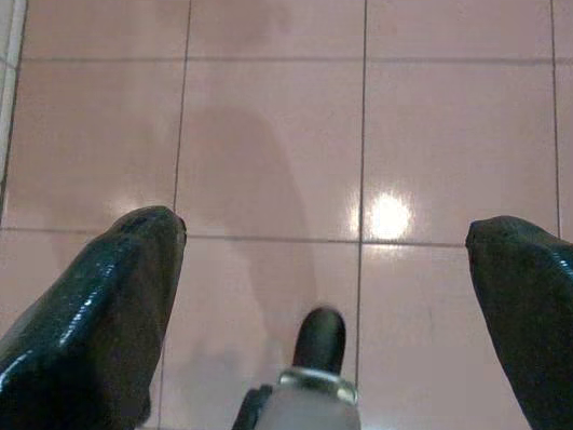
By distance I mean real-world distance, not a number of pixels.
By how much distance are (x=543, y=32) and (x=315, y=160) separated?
0.410 m

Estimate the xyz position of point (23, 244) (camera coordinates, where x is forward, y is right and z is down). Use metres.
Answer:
(0.713, -0.424, 0.048)

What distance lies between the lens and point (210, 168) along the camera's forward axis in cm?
70.3

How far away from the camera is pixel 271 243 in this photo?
0.671 m

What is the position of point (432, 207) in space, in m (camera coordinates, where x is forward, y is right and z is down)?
(0.649, 0.217, -0.010)

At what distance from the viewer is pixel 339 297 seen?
65.4 cm

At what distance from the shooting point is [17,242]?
0.714 meters

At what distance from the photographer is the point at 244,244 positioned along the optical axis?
2.213ft

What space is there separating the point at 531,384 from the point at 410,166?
0.613 metres

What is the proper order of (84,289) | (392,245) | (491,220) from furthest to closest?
1. (392,245)
2. (491,220)
3. (84,289)

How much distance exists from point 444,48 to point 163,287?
71.8 cm

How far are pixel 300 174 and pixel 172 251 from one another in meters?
0.604

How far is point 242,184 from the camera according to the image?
27.36 inches

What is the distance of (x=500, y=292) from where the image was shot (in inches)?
3.40

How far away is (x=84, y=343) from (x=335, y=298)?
612 millimetres

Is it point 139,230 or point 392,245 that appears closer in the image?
point 139,230

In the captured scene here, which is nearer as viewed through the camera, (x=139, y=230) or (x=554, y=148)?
(x=139, y=230)

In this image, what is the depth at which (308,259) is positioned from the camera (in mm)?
663

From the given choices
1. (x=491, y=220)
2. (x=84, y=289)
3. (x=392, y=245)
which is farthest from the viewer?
(x=392, y=245)

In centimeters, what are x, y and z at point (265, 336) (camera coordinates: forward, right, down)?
(65.7, -3.0, 18.2)

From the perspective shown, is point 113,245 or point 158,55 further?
point 158,55

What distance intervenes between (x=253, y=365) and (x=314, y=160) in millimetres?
326

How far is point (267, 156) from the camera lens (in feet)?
2.291
